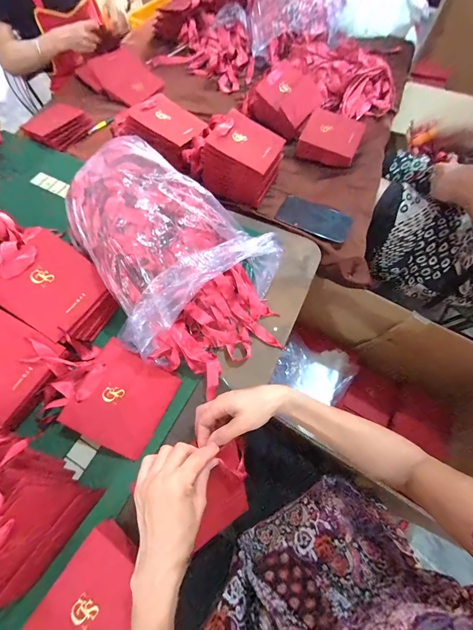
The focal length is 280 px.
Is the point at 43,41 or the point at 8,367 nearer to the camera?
the point at 8,367

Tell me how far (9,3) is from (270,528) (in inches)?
57.91

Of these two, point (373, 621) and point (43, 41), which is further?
point (43, 41)

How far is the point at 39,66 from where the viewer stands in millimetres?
870

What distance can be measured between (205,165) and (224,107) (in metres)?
0.40

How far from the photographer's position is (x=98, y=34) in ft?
2.77

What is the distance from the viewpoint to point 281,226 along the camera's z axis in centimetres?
60.9

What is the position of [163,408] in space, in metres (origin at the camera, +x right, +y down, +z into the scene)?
(-0.123, 0.157, 0.463)

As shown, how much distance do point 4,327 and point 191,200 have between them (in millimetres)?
354

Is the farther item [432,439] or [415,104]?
[415,104]

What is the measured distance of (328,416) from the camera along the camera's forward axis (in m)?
0.39

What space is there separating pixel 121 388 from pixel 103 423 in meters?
0.06

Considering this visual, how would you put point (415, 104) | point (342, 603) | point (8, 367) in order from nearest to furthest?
point (342, 603) < point (8, 367) < point (415, 104)

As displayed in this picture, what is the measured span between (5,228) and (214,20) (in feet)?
3.23

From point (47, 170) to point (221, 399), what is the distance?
2.514 feet

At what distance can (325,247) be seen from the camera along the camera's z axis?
1.953ft

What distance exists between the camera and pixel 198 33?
3.108 ft

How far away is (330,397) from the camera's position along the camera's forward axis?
0.79 metres

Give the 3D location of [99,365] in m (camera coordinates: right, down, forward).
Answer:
(-0.226, 0.083, 0.456)

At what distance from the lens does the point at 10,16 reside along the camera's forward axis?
80.1 cm

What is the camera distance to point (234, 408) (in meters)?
0.38

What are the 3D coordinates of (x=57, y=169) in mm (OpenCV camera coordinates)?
(-471, -383, 727)

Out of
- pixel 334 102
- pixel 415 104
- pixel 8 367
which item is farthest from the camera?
pixel 415 104
